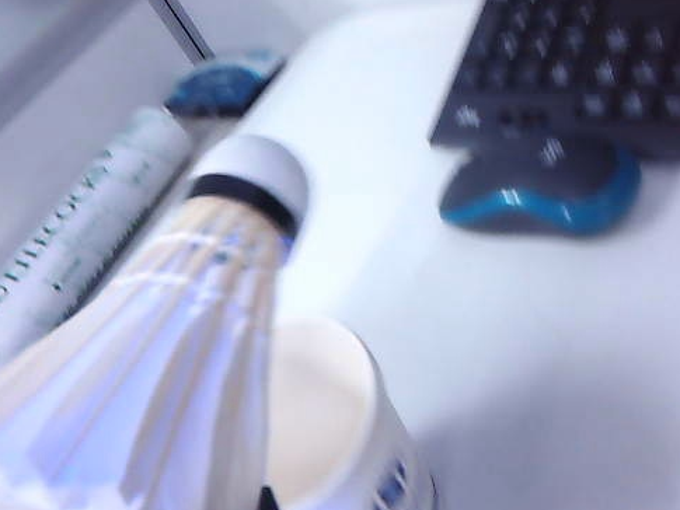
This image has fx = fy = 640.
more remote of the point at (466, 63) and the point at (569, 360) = point at (466, 63)
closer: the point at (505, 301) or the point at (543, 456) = point at (543, 456)
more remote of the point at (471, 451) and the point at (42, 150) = point at (42, 150)
